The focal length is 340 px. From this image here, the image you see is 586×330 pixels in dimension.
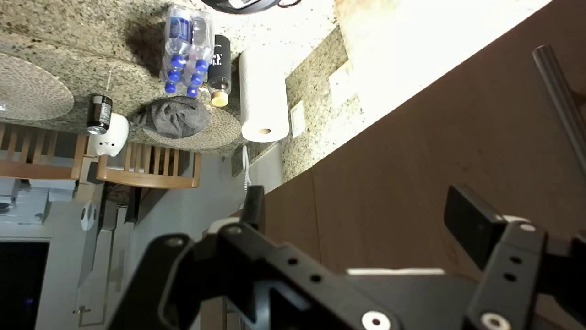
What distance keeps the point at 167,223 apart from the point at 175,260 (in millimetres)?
2794

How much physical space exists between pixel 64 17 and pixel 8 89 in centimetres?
30.1

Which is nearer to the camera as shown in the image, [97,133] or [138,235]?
[97,133]

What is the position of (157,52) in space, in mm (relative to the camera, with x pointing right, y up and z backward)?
(-449, 369, -1094)

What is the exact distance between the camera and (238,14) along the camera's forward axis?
692 mm

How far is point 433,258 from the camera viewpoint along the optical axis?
35.8 centimetres

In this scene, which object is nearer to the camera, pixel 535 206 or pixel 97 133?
pixel 535 206

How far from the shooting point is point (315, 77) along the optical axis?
3.744 feet

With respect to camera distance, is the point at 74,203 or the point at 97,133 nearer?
the point at 97,133

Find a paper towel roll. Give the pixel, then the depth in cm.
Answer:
(263, 96), 107.7 cm

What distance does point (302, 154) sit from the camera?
1.145 metres

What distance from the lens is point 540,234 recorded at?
11.4 cm

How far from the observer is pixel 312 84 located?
3.776 ft

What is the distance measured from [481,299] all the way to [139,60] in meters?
1.162

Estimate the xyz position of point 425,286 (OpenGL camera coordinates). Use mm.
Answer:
(36, -33, -92)

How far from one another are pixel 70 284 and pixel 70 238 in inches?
21.74

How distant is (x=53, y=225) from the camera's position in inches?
159.01

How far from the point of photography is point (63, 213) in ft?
13.437

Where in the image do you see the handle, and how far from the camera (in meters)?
(561,101), 0.282 meters
